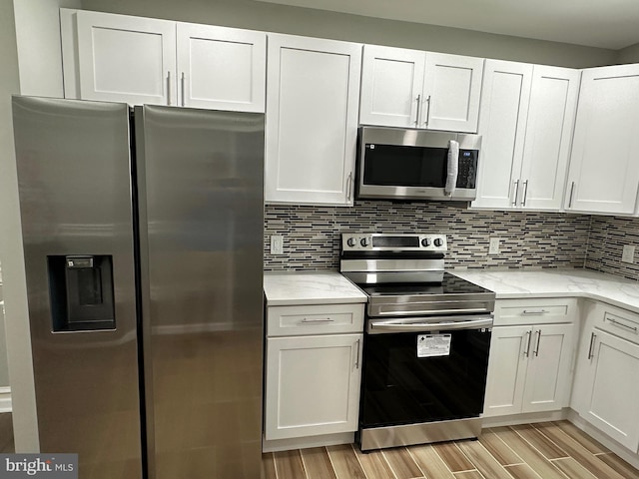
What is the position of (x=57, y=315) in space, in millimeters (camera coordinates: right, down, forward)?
(-1066, 311, 1562)

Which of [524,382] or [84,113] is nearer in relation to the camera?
[84,113]

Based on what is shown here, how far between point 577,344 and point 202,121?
2.52m

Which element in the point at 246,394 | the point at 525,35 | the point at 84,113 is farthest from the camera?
the point at 525,35

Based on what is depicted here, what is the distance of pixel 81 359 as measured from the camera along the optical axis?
158 cm

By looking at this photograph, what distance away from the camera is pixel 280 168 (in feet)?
7.04

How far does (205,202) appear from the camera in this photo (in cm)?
160

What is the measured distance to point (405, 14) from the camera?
7.64ft

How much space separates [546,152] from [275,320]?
2035mm

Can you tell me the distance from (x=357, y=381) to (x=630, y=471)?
1.58m

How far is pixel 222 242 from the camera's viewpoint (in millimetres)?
1630

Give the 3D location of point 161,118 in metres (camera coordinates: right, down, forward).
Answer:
(-0.63, -0.48, 1.52)

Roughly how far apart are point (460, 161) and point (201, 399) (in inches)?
74.5

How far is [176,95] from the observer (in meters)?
1.94

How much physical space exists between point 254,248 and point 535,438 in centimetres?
211

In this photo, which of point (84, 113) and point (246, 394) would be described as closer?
point (84, 113)

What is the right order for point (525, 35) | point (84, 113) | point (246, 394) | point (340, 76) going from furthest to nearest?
point (525, 35), point (340, 76), point (246, 394), point (84, 113)

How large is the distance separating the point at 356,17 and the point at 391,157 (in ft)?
3.09

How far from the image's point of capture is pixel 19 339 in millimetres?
1656

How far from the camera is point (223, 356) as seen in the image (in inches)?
67.2

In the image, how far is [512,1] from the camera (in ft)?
6.93

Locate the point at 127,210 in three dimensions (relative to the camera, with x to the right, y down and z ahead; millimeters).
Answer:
(-770, -118, 1538)

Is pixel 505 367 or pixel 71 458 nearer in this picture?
pixel 71 458
